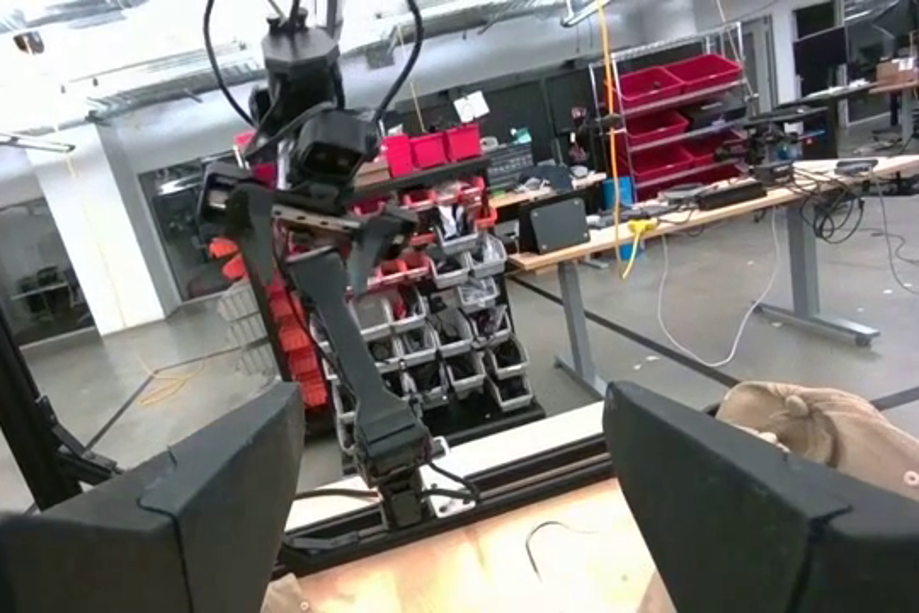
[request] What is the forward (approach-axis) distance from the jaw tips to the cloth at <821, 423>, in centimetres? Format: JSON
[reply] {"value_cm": 21.7}
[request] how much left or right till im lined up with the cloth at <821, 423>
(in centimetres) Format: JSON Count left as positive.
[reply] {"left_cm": -27.2}
